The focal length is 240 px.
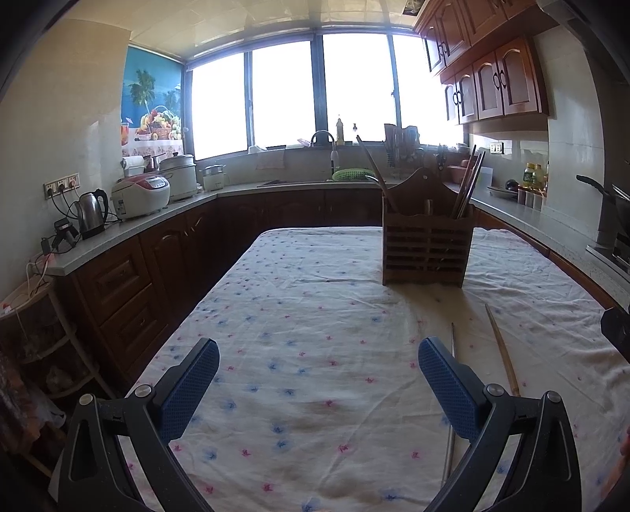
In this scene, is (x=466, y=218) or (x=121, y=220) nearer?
(x=466, y=218)

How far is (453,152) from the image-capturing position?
1.573 metres

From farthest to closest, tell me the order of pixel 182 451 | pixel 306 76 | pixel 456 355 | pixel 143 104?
1. pixel 306 76
2. pixel 143 104
3. pixel 456 355
4. pixel 182 451

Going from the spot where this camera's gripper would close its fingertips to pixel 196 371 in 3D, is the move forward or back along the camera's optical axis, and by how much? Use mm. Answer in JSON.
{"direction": "back", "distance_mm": 48}

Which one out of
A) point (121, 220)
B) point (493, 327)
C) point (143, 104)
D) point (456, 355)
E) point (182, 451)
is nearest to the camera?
point (182, 451)

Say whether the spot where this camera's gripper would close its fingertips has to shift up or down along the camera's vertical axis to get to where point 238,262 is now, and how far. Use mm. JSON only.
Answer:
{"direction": "up", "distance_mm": 49}

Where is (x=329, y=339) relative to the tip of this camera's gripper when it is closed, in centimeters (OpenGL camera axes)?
(1.2, -4.6, -14.3)

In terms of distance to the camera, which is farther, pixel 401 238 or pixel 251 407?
pixel 401 238

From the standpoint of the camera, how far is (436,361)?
3.54 inches

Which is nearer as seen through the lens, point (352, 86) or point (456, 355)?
point (456, 355)

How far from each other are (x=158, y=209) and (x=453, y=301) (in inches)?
50.65

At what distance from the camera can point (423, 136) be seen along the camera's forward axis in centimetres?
171.8

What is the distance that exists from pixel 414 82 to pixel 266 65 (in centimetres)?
133.7

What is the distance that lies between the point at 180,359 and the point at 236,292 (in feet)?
0.522

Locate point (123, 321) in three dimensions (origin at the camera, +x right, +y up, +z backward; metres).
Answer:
(-0.770, -0.203, -0.707)

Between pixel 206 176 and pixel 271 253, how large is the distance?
145.5 centimetres

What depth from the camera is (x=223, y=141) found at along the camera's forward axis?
1.942m

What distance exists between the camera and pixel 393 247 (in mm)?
358

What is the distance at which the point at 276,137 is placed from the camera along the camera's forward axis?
75.09 inches

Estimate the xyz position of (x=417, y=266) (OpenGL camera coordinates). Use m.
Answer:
(0.155, 0.005, -0.362)

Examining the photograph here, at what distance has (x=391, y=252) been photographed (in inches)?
14.17

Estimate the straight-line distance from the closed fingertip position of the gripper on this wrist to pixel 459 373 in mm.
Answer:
78

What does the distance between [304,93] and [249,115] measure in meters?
0.533

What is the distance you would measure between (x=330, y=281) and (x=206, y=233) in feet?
3.937

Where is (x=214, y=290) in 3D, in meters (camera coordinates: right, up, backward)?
(-0.178, -0.035, -0.387)

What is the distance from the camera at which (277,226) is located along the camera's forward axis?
1.476 m

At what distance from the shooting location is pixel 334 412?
7.26 inches
